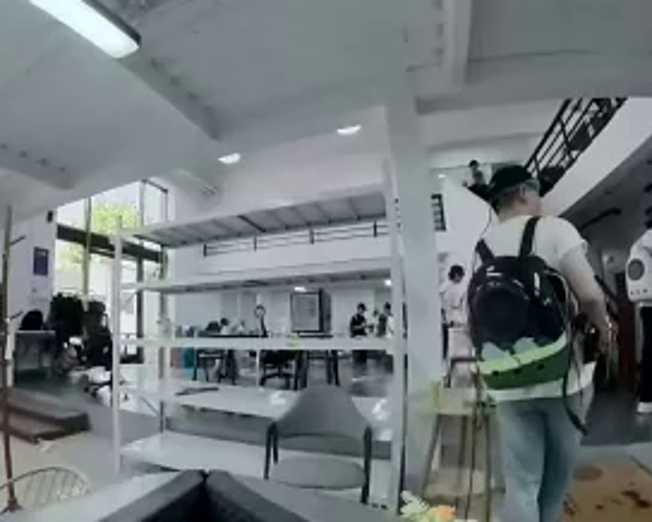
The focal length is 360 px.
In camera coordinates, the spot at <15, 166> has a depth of 2.76m.
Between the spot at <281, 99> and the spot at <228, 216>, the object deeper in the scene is the spot at <281, 99>.
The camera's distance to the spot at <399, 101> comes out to 2.61m.
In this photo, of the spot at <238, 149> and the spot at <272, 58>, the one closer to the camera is the spot at <272, 58>.
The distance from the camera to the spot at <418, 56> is 2.52m.
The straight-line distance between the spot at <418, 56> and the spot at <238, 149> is 1.58m.
